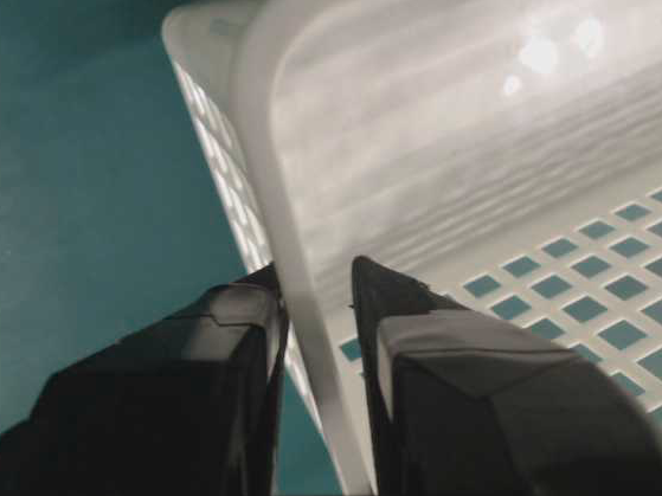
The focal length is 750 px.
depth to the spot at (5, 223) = 23.0 cm
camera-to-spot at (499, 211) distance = 28.4 cm
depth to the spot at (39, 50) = 21.5 cm
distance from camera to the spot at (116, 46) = 22.3 cm
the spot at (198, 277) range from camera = 26.2 cm
